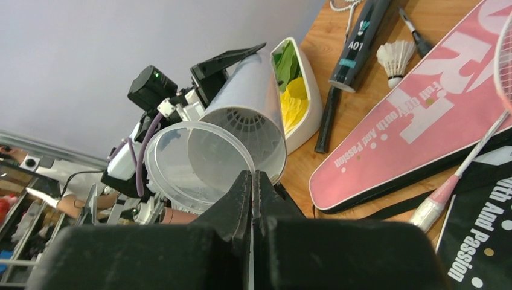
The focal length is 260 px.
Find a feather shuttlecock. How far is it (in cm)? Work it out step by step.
Position in the image: (395, 52)
Opposite edges: (376, 54), (405, 66)
Size in the image = √((405 − 376)² + (66 − 54)²) = 31 px
True size ≈ 5.7 cm
Depth = focal length × true size / size in the image = 260 × 5.7 / 31 = 47.8 cm
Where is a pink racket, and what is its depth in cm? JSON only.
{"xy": [429, 211], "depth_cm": 36.3}
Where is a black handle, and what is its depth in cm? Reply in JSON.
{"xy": [335, 92], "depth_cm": 62.3}
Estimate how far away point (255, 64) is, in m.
0.329
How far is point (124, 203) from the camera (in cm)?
88.9
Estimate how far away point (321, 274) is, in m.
0.030
